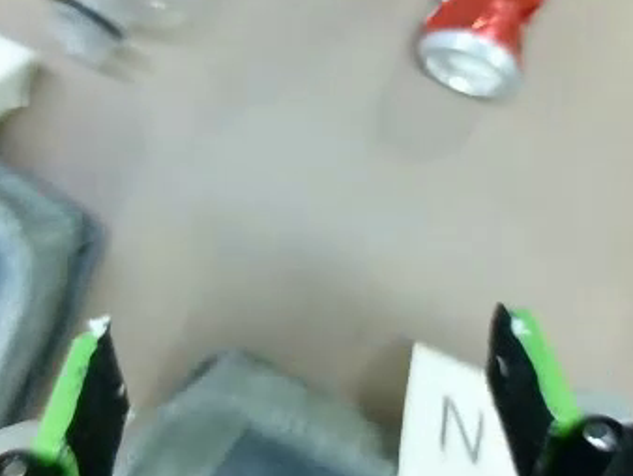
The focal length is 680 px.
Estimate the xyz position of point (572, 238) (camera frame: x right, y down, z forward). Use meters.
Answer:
(0.132, 0.002, 0.335)

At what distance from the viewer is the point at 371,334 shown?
32.3 centimetres

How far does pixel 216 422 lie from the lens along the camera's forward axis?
30.4 centimetres

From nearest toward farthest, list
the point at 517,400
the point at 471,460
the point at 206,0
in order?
the point at 517,400 → the point at 471,460 → the point at 206,0

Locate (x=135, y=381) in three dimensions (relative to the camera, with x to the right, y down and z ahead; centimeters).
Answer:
(-8.4, 6.8, 30.9)

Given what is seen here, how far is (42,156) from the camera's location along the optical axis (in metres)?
0.298

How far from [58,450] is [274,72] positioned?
0.800 feet

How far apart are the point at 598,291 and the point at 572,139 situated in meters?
0.080

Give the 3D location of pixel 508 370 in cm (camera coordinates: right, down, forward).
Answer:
(3.9, 2.7, 13.3)

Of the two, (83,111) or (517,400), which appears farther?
(83,111)

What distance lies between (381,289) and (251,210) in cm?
7.2

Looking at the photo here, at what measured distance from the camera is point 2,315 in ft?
0.700

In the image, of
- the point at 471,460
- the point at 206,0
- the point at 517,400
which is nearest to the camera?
the point at 517,400

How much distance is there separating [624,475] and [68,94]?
0.282 meters

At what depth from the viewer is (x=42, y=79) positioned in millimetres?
296

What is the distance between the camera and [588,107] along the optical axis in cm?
33.6

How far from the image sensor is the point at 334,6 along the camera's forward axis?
317mm

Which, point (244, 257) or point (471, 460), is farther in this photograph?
point (244, 257)

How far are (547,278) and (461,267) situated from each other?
1.88 inches

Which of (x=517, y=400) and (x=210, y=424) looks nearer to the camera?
(x=517, y=400)

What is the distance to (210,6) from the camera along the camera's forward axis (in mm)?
308

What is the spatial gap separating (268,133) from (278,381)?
0.374 feet

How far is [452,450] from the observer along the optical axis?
25.4 cm
